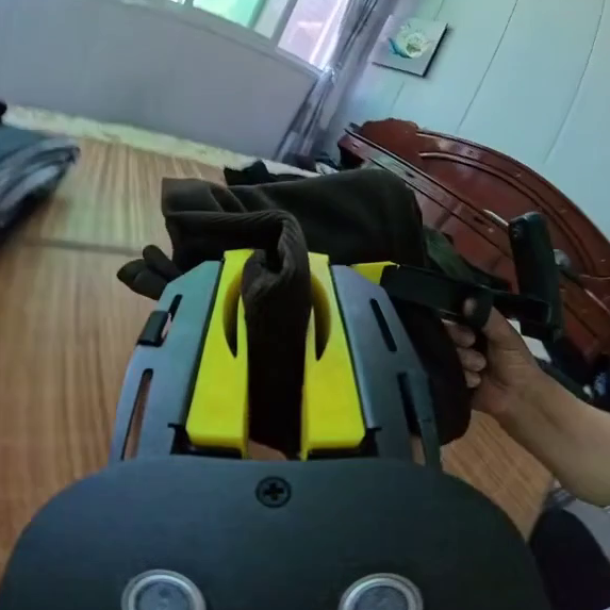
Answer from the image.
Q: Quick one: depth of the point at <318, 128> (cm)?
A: About 261.7 centimeters.
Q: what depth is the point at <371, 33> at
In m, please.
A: Depth: 2.127 meters.
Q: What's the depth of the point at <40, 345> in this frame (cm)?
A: I'd estimate 35.4 centimeters.
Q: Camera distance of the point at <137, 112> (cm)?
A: Estimated at 174.5 centimeters.
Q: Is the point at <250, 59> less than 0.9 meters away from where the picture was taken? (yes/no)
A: No.
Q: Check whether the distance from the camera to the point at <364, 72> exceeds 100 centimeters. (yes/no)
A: Yes.
